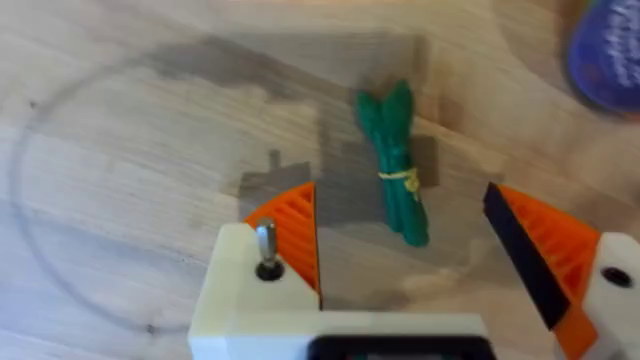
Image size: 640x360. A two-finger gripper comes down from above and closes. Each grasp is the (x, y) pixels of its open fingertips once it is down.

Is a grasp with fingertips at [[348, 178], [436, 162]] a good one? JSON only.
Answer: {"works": true}

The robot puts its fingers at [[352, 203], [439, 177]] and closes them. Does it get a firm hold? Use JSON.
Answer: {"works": true}

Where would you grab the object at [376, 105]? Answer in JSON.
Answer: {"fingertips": [[360, 176], [422, 155]]}

